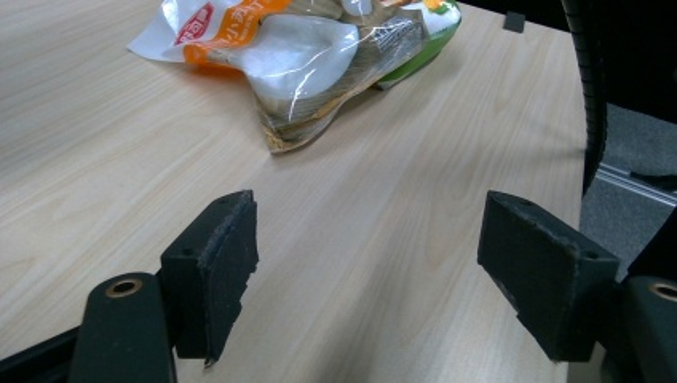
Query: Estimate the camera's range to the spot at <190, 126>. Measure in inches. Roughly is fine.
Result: 9
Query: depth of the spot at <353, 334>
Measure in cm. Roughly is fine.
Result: 15
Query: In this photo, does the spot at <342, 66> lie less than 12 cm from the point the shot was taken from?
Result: no
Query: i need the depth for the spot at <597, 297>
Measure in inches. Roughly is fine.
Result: 3
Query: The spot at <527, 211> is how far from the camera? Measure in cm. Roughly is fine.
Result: 9
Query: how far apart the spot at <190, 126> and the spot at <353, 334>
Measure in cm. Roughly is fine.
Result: 17
